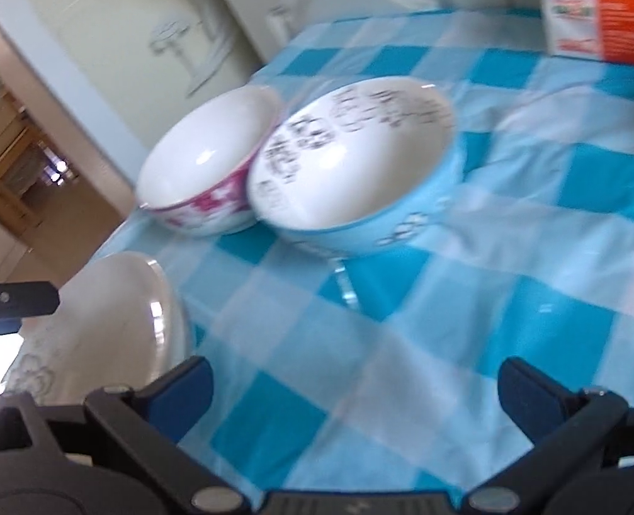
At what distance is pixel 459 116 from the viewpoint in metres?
0.324

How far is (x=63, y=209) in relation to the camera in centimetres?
225.9

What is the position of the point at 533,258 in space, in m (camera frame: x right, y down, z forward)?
(0.114, 0.001, 0.229)

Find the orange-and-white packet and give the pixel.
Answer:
[631, 0]

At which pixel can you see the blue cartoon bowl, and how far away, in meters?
(355, 163), 0.306 meters

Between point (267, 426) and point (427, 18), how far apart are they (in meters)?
0.418

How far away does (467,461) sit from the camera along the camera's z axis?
18.6 centimetres

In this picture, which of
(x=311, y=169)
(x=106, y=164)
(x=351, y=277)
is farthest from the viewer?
(x=106, y=164)

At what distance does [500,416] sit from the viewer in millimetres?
191

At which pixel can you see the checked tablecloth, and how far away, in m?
(582,252), 0.218 m

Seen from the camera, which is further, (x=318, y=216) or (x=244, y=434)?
(x=318, y=216)

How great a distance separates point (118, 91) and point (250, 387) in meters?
0.545

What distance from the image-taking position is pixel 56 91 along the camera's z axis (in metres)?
0.523

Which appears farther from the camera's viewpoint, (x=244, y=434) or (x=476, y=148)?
(x=476, y=148)

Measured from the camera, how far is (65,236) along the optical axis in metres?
2.038

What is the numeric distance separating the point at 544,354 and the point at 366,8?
0.450 meters

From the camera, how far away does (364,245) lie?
23.0 cm

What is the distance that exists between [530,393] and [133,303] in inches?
10.45

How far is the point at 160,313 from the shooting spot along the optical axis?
259 millimetres

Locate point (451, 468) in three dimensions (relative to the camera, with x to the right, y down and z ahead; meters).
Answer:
(0.058, 0.094, 0.187)
